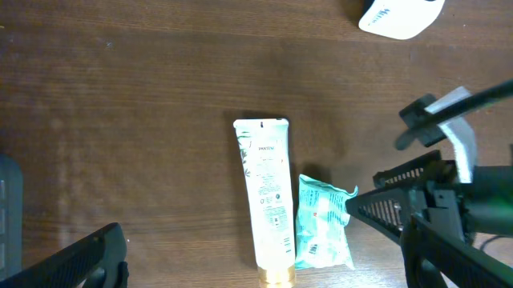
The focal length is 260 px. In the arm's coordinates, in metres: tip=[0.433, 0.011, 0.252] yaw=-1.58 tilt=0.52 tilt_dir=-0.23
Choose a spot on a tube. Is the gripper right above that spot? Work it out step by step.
Tube: at (262, 133)
Where the gripper would land: (232, 178)
Error right in the image ≈ 0.038 m
Error up in the image ≈ 0.061 m
Image right, in the arm's axes = (cos(yaw), sin(yaw)) = (cos(-1.58), sin(-1.58)) = (-0.009, -1.000)
Image up, in the arm's axes = (-sin(yaw), cos(yaw)) = (1.000, -0.009)
Move = error right · image right + error up · image up = 0.038 · (-0.009, -1.000) + 0.061 · (1.000, -0.009) = (0.061, -0.039) m
New position = tip + move = (0.433, 0.011) + (0.061, -0.039) = (0.494, -0.028) m
Length of the move = √(0.061² + (-0.039)²) = 0.072 m
Lined up (within 0.02 m)? 0.072 ≥ 0.02, so no
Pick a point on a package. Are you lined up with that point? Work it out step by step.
Package: at (323, 216)
Where the gripper would land: (232, 178)
Error right in the image ≈ 0.115 m
Error up in the image ≈ -0.045 m
Image right, in the arm's axes = (cos(yaw), sin(yaw)) = (cos(-1.58), sin(-1.58)) = (-0.009, -1.000)
Image up, in the arm's axes = (-sin(yaw), cos(yaw)) = (1.000, -0.009)
Move = error right · image right + error up · image up = 0.115 · (-0.009, -1.000) + (-0.045) · (1.000, -0.009) = (-0.046, -0.115) m
New position = tip + move = (0.433, 0.011) + (-0.046, -0.115) = (0.387, -0.104) m
Length of the move = √((-0.046)² + (-0.115)²) = 0.124 m
Lined up (within 0.02 m)? 0.124 ≥ 0.02, so no
